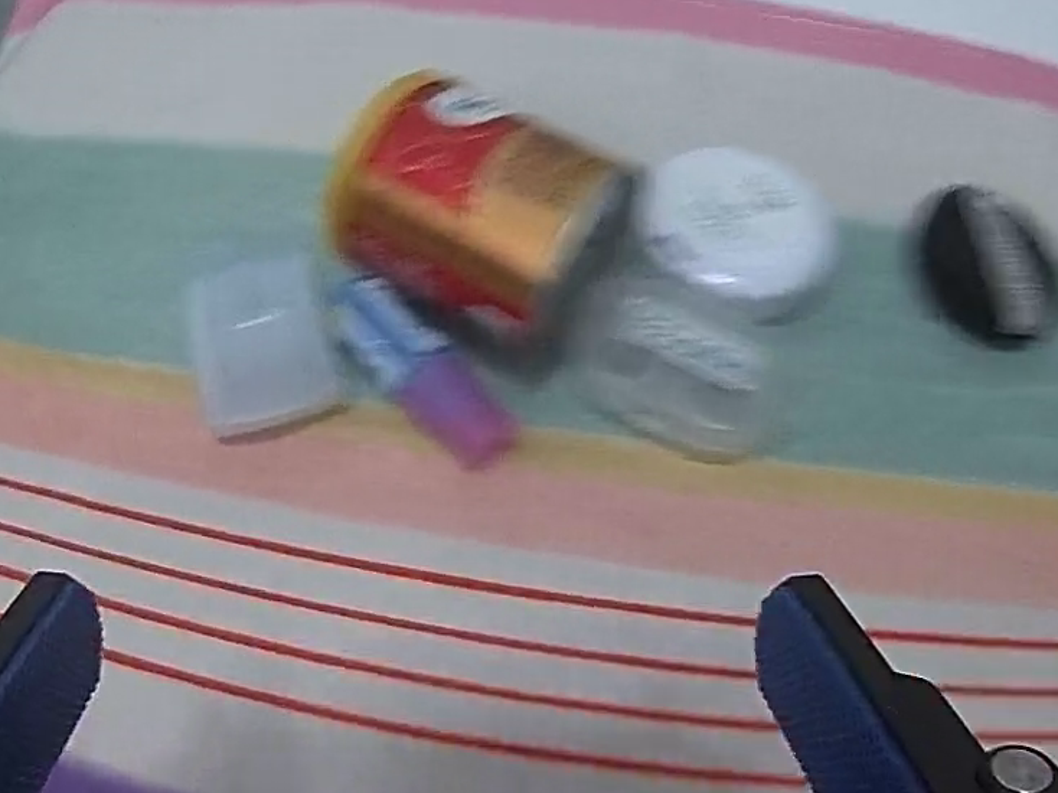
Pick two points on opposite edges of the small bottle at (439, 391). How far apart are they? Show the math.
Real span ≈ 6.0 cm
Edges: (334, 292), (503, 452)
Span in pixels = √((503 − 334)² + (452 − 292)²) = 233 px
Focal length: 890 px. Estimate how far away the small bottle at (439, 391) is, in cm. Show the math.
Distance from the camera = focal length × real span ÷ span in pixels = 890 × 6.0 ÷ 233 = 22.9 cm
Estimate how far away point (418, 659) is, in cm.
19.0
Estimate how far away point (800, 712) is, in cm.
9.6
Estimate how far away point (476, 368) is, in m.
0.23
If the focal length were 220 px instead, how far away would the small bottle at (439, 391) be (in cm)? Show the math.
Distance from the camera = focal length × real span ÷ span in pixels = 220 × 6.0 ÷ 233 = 5.7 cm
